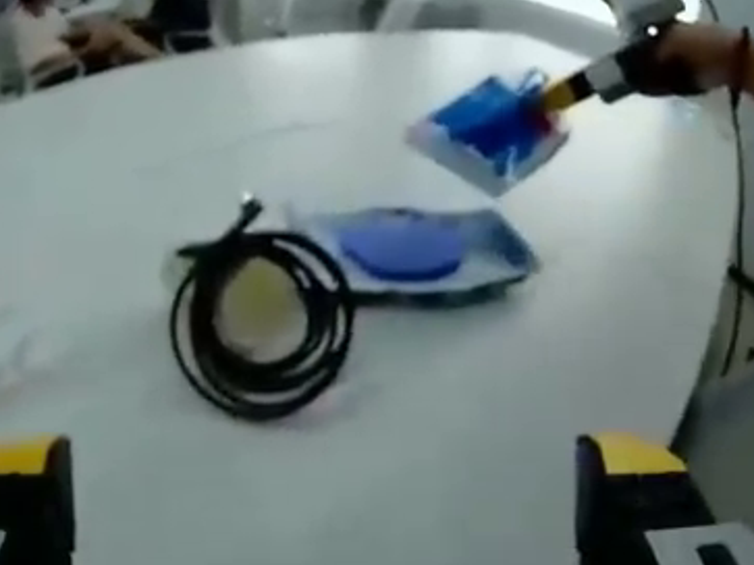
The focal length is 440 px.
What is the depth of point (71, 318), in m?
0.304
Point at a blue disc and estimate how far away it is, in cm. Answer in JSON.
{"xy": [401, 246], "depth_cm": 37.4}
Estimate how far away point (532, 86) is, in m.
0.337
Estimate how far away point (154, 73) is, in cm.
86.5
